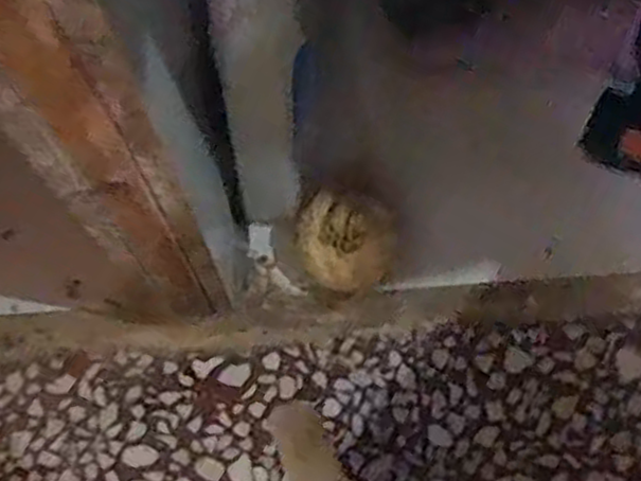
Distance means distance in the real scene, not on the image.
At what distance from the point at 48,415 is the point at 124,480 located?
0.056 metres

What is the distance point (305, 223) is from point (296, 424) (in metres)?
0.108

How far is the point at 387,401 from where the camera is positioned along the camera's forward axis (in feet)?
1.409

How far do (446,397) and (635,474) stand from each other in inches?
4.16

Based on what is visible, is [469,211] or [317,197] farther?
[469,211]

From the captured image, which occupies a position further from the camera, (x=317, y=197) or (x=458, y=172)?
(x=458, y=172)

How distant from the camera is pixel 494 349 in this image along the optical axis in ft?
1.439

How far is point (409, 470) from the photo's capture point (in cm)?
41.6

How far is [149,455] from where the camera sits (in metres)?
0.423

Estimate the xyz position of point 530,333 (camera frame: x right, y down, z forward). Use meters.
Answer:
(0.118, 0.052, 0.441)

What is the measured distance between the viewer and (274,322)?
440mm

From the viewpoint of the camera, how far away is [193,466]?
42.0 cm

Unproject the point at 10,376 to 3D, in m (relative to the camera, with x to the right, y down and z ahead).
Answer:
(-0.170, 0.075, 0.440)

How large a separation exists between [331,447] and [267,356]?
0.061 meters

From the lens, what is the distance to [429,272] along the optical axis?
43.9 cm

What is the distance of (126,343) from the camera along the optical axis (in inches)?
17.45

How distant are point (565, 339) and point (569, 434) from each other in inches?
2.06

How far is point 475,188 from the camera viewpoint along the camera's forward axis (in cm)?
46.0

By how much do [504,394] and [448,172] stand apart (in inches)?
5.15

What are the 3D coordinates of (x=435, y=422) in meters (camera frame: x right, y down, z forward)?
(0.062, 0.098, 0.425)
